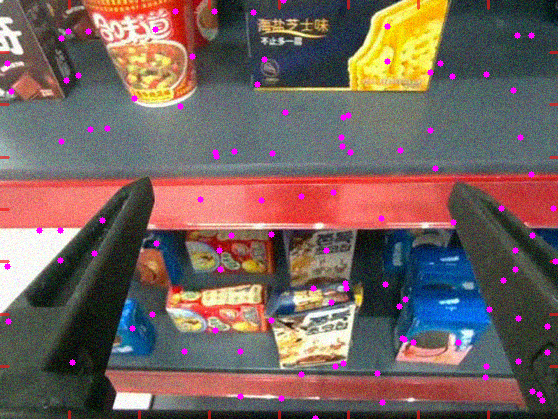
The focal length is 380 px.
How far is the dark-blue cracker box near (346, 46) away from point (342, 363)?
45.4 cm
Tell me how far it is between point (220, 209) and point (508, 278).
21.4 cm
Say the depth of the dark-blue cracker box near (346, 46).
32.1 cm
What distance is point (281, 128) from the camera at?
31.1 cm
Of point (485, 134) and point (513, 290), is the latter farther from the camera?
No
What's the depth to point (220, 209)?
28.0 cm
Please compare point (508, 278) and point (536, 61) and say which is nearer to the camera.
Point (508, 278)
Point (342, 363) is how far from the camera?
57.9 cm
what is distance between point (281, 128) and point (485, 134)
16.0 cm
